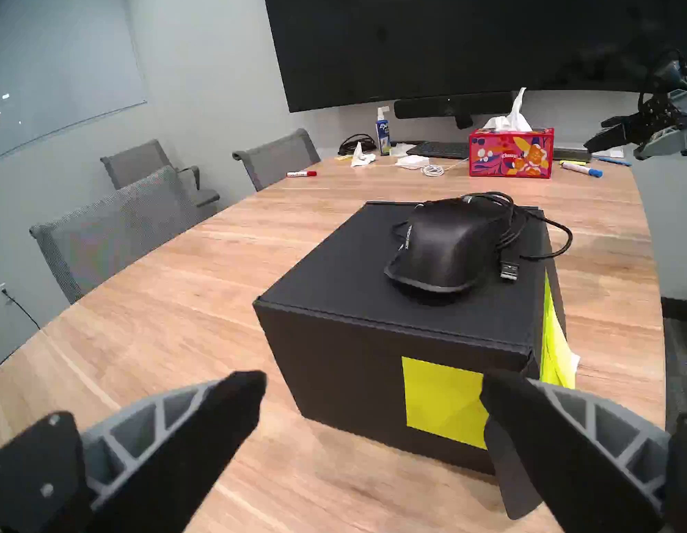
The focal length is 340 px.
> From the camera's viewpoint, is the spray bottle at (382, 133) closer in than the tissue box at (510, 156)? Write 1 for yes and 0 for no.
0
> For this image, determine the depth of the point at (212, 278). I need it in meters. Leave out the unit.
0.683
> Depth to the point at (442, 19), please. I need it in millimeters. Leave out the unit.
1113
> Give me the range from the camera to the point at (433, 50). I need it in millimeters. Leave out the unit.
1185
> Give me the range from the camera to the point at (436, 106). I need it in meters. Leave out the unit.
1.251
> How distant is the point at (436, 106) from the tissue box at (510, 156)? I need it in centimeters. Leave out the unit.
50.3
